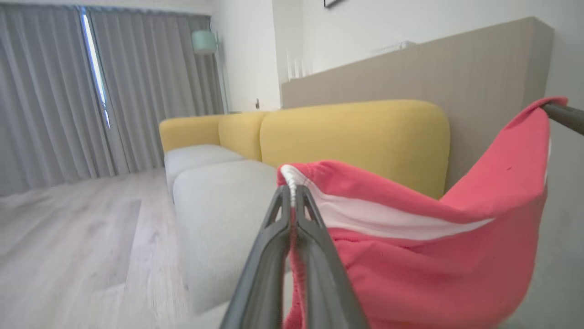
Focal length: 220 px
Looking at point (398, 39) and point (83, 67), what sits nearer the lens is point (398, 39).
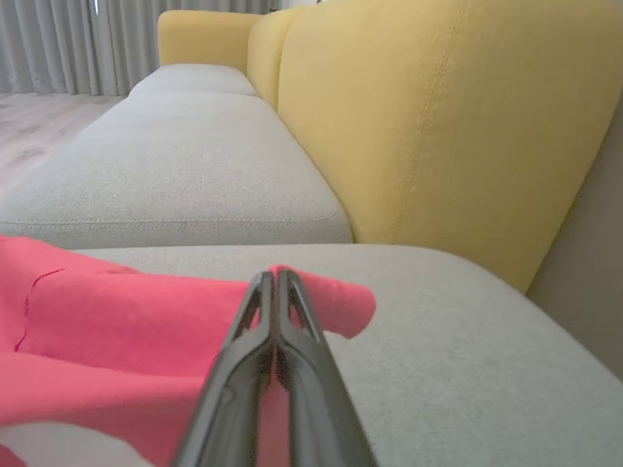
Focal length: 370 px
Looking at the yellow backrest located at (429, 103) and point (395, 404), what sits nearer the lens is point (395, 404).
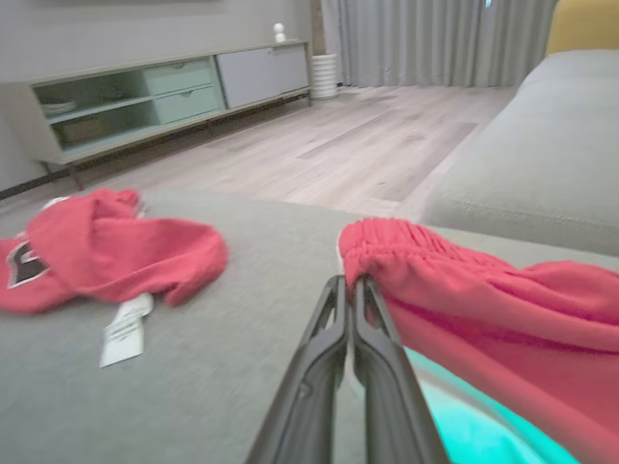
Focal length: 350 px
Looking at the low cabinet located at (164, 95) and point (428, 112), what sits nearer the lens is the low cabinet located at (164, 95).
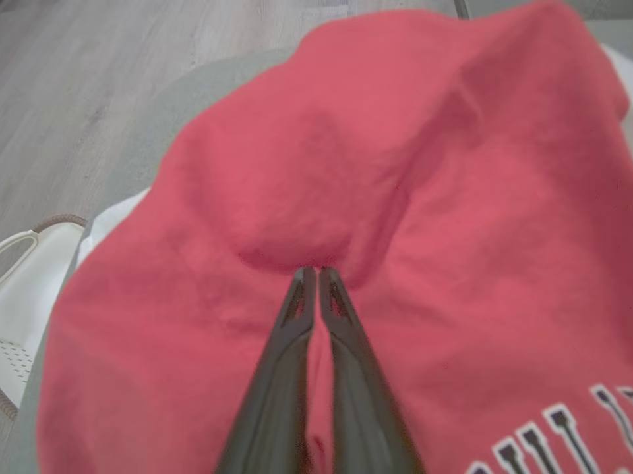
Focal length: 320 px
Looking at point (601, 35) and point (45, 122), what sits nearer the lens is point (601, 35).
